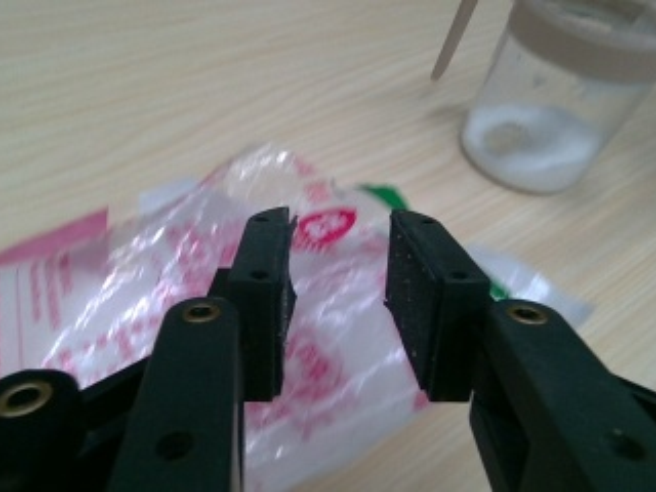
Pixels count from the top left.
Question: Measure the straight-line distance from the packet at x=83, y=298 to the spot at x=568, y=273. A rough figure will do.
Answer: 22 centimetres

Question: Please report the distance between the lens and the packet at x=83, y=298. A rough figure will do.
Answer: 13 centimetres

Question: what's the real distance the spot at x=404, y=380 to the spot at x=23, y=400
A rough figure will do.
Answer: 10 centimetres

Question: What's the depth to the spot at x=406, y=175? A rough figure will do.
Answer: 26 centimetres

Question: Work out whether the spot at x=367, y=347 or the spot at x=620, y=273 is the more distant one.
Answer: the spot at x=620, y=273

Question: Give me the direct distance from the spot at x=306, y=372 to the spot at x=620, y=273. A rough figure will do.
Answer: 19 centimetres

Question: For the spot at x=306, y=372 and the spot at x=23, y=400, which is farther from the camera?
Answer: the spot at x=306, y=372

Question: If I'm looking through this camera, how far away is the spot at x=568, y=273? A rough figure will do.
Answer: 23 centimetres

